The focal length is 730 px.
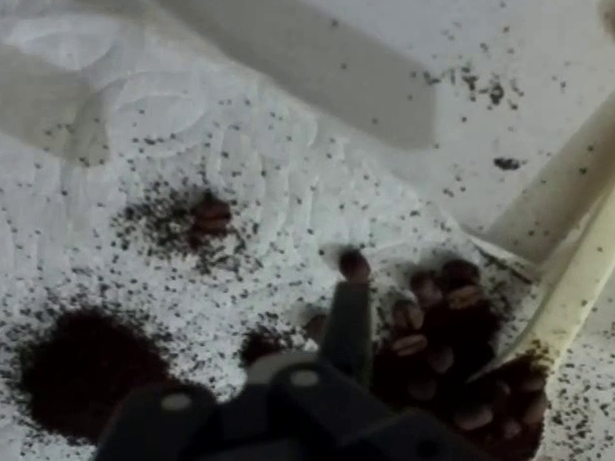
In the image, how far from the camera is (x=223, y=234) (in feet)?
0.648

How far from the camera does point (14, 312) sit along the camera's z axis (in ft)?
0.694

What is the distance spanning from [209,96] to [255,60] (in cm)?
1.5

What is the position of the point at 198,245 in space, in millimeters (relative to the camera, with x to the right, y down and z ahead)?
(-28, 4, 199)

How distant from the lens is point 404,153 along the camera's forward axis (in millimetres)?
185

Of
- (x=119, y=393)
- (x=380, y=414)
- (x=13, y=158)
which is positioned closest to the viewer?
(x=380, y=414)

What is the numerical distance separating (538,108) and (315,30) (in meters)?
0.058

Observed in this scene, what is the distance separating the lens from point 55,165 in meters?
0.195

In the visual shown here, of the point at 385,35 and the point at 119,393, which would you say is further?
the point at 119,393

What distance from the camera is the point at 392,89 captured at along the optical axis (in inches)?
7.07

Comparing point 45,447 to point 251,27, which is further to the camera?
point 45,447

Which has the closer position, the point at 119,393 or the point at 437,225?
the point at 437,225

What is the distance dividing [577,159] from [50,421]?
0.166m

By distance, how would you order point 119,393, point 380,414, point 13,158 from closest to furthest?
1. point 380,414
2. point 13,158
3. point 119,393

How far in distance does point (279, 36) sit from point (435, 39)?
1.48 inches

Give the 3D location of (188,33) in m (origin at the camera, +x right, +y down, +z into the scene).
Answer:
(-0.027, -0.047, 0.179)

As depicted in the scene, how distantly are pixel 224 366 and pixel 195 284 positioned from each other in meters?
0.027

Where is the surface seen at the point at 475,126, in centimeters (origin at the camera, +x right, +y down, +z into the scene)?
(4.3, -2.6, 18.1)

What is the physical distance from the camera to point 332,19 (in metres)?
0.175

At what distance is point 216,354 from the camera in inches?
8.30

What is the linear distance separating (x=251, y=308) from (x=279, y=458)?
0.300 feet

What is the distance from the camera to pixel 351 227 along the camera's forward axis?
193 mm

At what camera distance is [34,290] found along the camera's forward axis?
0.208m
